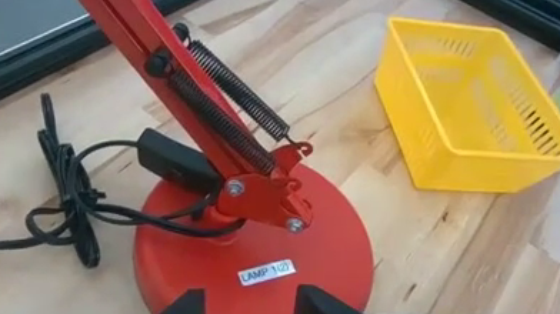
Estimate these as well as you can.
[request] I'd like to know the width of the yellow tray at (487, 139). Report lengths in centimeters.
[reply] Around 12.2 cm.
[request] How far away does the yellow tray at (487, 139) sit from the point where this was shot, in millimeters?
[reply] Around 399 mm.
